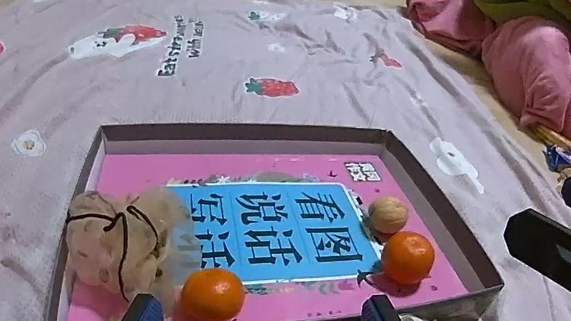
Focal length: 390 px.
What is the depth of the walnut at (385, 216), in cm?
32.3
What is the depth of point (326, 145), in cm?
41.0
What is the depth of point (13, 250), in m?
0.259
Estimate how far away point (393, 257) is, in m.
0.267
